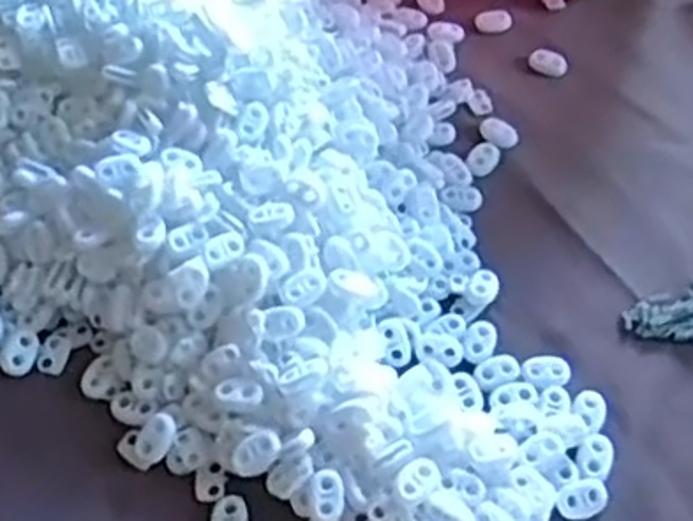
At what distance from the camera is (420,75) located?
0.59m

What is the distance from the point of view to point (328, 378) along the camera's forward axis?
44.2 cm

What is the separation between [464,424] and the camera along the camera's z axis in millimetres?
432

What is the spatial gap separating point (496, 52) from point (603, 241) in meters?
0.16

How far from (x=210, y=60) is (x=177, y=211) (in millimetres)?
96

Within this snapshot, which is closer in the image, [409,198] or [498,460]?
[498,460]

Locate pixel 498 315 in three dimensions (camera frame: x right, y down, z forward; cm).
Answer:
(7.6, 2.7, 49.4)

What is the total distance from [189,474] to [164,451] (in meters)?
0.01

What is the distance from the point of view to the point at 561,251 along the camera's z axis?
1.695ft

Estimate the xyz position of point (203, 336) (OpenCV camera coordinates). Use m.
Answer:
(-0.066, 0.035, 0.465)

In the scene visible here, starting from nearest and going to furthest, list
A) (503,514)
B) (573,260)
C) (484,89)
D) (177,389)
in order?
(503,514) → (177,389) → (573,260) → (484,89)

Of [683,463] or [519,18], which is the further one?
[519,18]

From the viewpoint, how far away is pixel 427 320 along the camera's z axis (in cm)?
48.6

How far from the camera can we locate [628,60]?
60.5cm

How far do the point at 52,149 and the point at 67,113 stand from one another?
0.90 inches

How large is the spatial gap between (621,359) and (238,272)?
0.19 metres

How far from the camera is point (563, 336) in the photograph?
487mm

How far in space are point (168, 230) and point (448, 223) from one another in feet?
0.48

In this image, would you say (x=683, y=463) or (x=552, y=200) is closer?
(x=683, y=463)

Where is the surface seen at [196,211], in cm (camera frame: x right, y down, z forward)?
(-7.1, -2.4, 47.7)

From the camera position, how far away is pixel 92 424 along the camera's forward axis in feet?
1.52

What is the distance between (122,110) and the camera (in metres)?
0.52

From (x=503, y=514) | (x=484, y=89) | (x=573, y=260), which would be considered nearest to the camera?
(x=503, y=514)
